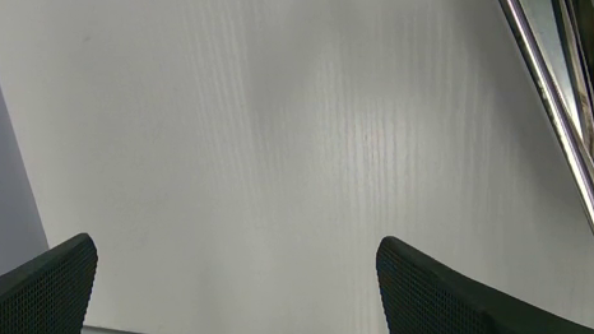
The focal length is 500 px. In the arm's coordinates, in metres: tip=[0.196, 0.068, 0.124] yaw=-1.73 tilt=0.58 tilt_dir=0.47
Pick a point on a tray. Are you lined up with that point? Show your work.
Tray: at (536, 59)
Spot straight below the gripper: (320, 133)
Offset right in the picture ~ 0.087 m
Offset up in the picture ~ 0.043 m
Picture right, in the arm's axes = (cos(yaw), sin(yaw)) = (cos(-1.73), sin(-1.73)) = (-0.159, -0.987)
Picture up, in the arm's axes = (-sin(yaw), cos(yaw)) = (0.987, -0.159)
Move = offset right * picture right + offset up * picture up = 0.087 * (-0.159, -0.987) + 0.043 * (0.987, -0.159) = (0.029, -0.093) m
Goal = tip + move = (0.196, 0.068) + (0.029, -0.093) = (0.225, -0.025) m
Length of the move = sqrt(0.029**2 + (-0.093)**2) = 0.097 m
Lined up (within 0.02 m)? 0.097 >= 0.02, so no
